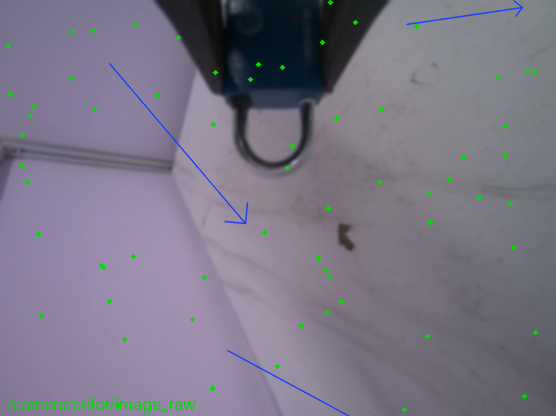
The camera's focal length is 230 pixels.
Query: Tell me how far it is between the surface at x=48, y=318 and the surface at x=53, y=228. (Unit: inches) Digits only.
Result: 7.4
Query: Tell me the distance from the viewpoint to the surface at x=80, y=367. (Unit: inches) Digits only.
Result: 12.4
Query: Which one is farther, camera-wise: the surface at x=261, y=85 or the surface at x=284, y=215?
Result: surface at x=284, y=215
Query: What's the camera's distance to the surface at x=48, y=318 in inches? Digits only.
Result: 13.3
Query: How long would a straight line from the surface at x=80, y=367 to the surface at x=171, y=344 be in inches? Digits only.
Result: 4.7
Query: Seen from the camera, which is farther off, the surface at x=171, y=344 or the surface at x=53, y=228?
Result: surface at x=53, y=228
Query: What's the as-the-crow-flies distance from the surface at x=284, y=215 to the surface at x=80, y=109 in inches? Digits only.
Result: 23.8
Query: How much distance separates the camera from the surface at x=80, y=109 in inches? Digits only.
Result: 22.8
